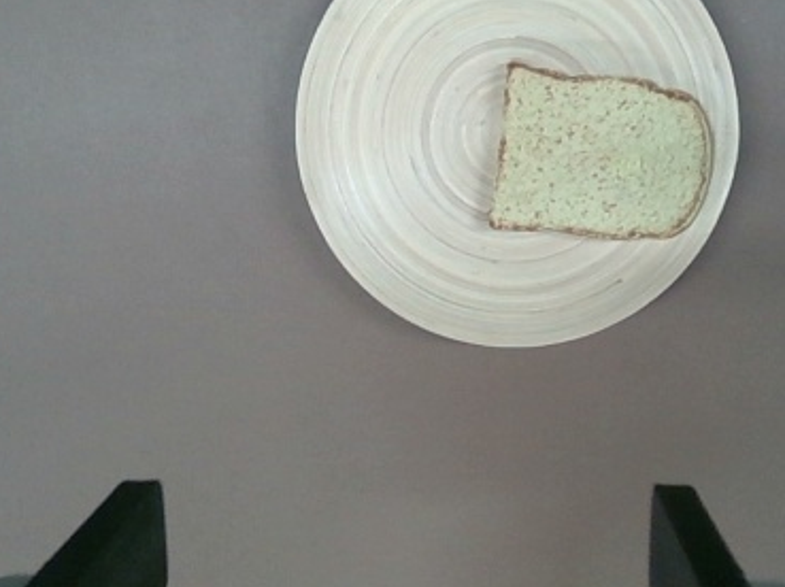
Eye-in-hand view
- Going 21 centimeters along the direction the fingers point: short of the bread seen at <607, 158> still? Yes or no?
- yes
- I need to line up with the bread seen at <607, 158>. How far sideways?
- 0.111 meters right, more or less.
